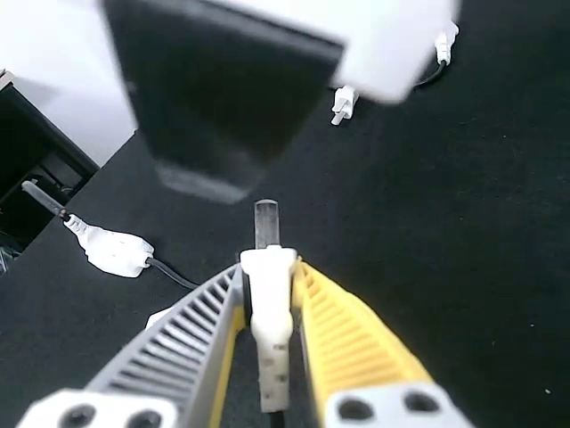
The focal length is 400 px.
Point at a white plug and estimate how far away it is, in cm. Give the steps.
Location: (118, 253)
Edges: (98, 267), (111, 231)
Size in pixels = sqrt((111 - 98)**2 + (267 - 231)**2) = 38 px
True size ~ 3.0 cm
Depth = focal length * true size / size in pixels = 400 * 3.0 / 38 = 31.6 cm
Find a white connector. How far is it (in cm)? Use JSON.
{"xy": [268, 267], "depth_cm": 11.5}
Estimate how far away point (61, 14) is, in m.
1.30
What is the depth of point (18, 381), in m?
0.30
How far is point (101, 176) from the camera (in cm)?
45.8
